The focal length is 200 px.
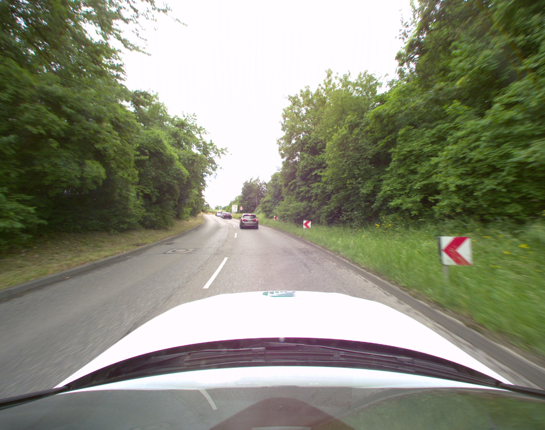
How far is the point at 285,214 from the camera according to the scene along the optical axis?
21.4 metres

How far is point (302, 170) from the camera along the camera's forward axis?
18.6 m

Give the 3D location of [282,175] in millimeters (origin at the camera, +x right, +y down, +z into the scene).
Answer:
(652, -4231, 22567)

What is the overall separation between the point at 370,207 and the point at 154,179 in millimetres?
13304

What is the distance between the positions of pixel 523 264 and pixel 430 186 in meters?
4.49

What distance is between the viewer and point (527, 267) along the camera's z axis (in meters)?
2.99

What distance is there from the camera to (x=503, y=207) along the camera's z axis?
4875 millimetres

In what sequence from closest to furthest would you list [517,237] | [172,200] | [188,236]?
[517,237]
[188,236]
[172,200]

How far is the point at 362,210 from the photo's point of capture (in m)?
10.7

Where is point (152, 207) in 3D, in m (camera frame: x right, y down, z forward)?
(-8.21, -0.43, 13.54)

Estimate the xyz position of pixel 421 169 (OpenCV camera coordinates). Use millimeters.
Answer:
(4974, -1507, 6996)

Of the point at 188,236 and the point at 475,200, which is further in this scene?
the point at 188,236

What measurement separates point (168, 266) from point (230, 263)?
5.94ft

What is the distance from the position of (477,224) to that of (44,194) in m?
15.0

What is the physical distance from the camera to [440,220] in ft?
20.5

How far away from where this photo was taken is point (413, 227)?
24.2ft

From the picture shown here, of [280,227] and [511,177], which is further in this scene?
[280,227]

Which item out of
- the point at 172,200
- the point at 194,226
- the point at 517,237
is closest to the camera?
the point at 517,237

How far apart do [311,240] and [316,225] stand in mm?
6276

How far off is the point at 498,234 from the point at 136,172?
37.7 ft

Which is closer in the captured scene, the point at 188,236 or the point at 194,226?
the point at 188,236

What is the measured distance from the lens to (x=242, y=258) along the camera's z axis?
23.1ft

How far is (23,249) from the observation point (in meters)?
6.11
